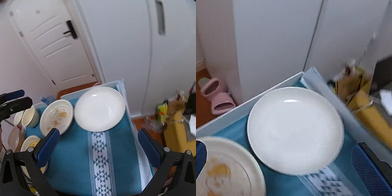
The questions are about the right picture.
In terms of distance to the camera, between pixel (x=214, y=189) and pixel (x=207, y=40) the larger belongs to pixel (x=207, y=40).
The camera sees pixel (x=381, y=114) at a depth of 0.78 meters.
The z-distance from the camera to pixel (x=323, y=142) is 0.32 meters.
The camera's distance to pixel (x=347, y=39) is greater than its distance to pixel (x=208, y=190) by 0.54 meters.
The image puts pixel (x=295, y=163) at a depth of 0.28 meters.
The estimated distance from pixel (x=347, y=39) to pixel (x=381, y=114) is 0.41 meters.
